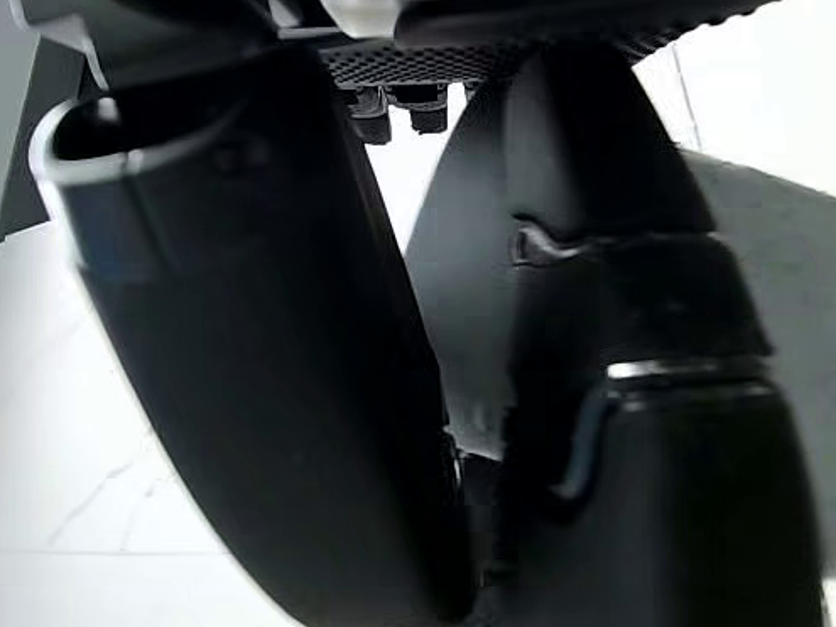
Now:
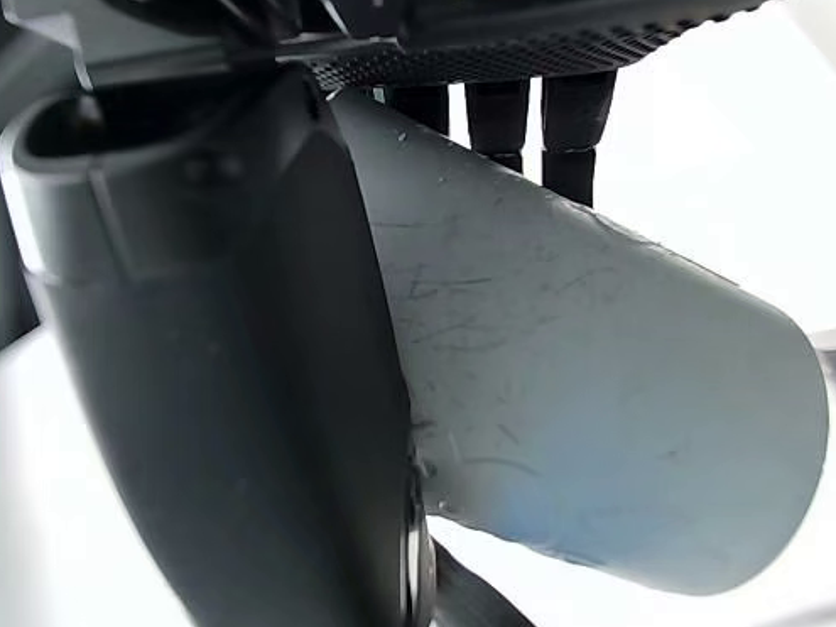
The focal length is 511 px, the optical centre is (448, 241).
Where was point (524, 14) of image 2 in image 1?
on the gripper
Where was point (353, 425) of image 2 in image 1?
on the gripper
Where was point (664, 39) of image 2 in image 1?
on the gripper
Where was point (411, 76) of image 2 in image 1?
on the gripper
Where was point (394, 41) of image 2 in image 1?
on the gripper
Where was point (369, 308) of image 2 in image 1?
on the gripper
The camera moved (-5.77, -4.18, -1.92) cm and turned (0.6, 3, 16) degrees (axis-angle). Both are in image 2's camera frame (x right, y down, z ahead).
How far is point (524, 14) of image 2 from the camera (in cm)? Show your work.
Match in image 1: it moves with the camera, so can't triangulate
Depth ≈ 5.2 cm
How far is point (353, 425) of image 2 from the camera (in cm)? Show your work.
Match in image 1: it moves with the camera, so can't triangulate
Depth ≈ 6.3 cm
